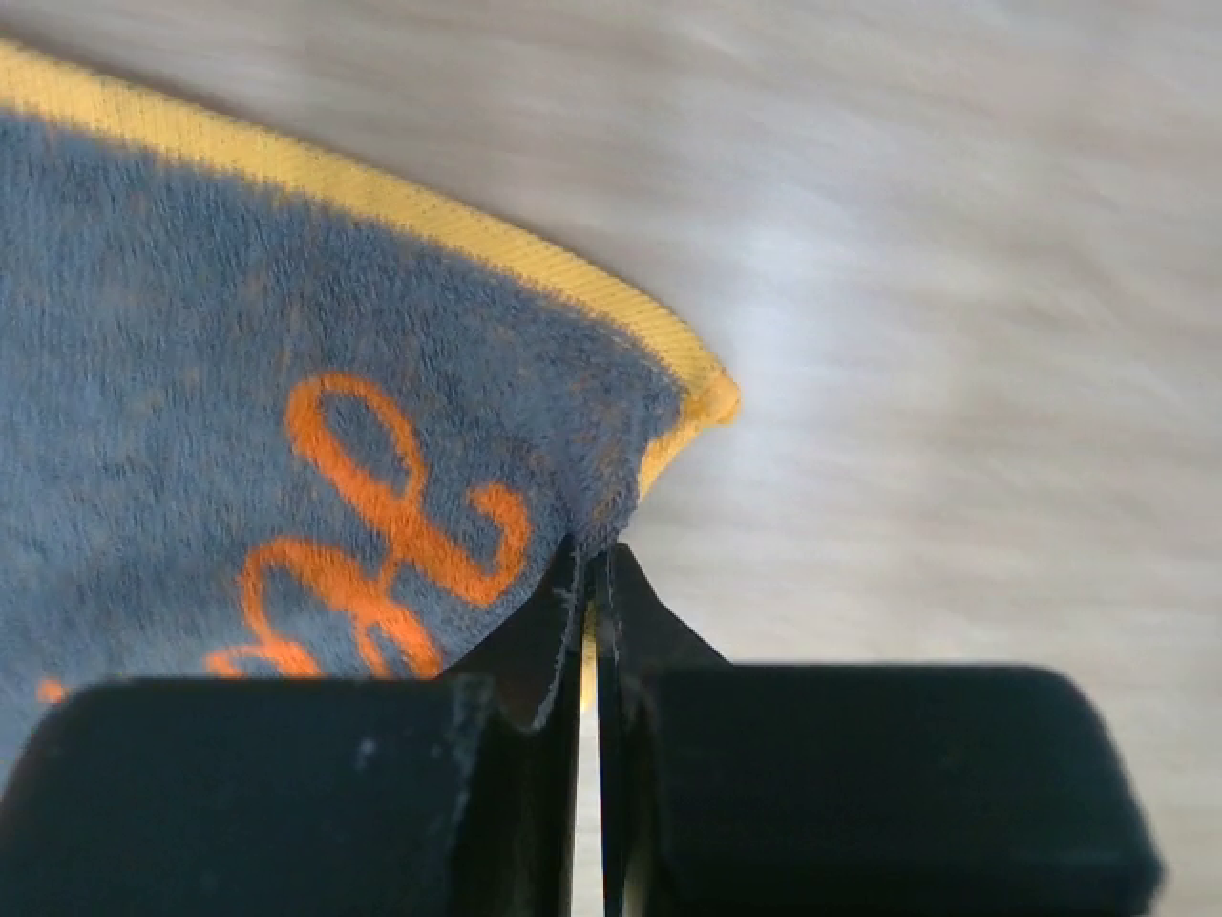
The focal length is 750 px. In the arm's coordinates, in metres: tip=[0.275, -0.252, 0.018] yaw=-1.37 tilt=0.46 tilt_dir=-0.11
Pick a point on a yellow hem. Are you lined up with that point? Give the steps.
Yellow hem: at (52, 90)
Where the gripper would land: (591, 537)
Error right in the picture ≈ -0.079 m
Error up in the picture ≈ 0.081 m
Picture right, in the arm's axes = (cos(yaw), sin(yaw)) = (cos(-1.37), sin(-1.37)) = (0.199, -0.980)
Picture up, in the arm's axes = (-sin(yaw), cos(yaw)) = (0.980, 0.199)
Move = error right * picture right + error up * picture up = -0.079 * (0.199, -0.980) + 0.081 * (0.980, 0.199) = (0.064, 0.094) m
New position = tip + move = (0.275, -0.252) + (0.064, 0.094) = (0.339, -0.158) m
Length of the move = sqrt(0.064^2 + 0.094^2) = 0.114 m
Lined up (within 0.02 m)? 0.114 >= 0.02, so no
